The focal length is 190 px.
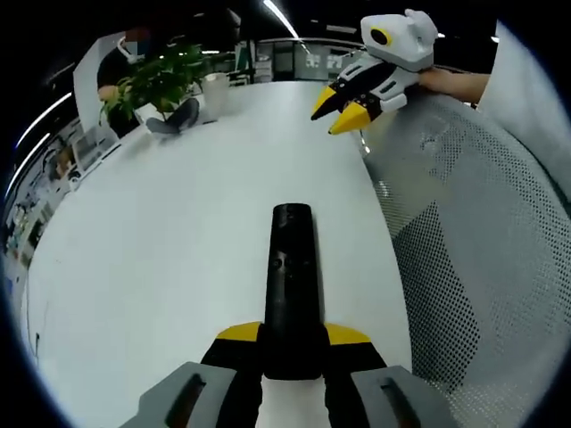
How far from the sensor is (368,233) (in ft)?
0.592

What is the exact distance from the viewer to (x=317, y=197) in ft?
0.700

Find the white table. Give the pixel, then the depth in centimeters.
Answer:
[161, 232], 18.3 centimeters

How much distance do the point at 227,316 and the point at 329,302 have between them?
0.080 meters

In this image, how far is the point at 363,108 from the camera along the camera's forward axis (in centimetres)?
15.6

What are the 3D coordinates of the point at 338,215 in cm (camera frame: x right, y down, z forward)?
(4.5, -1.7, 19.6)

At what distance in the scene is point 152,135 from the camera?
46.1 cm

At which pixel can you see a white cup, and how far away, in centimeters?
(214,89), 37.6 centimeters

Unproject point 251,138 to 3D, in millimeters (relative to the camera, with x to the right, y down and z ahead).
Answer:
(-87, -180, 328)

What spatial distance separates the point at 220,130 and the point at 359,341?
0.469 m

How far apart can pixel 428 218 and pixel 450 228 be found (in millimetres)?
30

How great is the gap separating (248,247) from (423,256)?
17.9cm

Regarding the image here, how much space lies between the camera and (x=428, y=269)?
0.156m

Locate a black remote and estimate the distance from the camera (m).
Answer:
[290, 285], 0.117 m

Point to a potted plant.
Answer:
[156,80]

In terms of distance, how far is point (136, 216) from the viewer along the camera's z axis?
0.202 metres

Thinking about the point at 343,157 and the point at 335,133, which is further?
the point at 343,157

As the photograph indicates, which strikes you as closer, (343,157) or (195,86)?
(343,157)

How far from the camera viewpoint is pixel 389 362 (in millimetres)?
102

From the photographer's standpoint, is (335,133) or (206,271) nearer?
(206,271)

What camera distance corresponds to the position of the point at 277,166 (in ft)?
0.845
